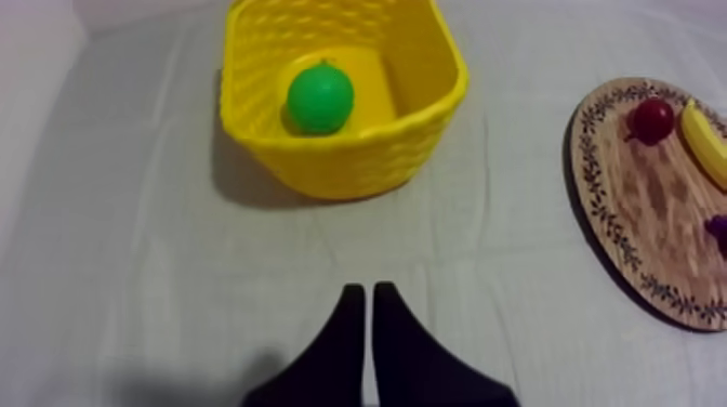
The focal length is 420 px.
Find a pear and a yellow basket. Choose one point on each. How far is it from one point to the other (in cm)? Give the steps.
Pear: at (321, 99), depth ≈ 37.7 cm
Yellow basket: at (357, 162), depth ≈ 30.9 cm
Difference across the image ≈ 7.5 cm
Depth difference = 37.7 - 30.9 = 6.8 cm
Straight-line distance = √(difference across the image² + depth difference²) = √(7.5² + 6.8²) = 10.1 cm
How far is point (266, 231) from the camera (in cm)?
37.4
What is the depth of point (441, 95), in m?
0.330
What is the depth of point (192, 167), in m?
0.410
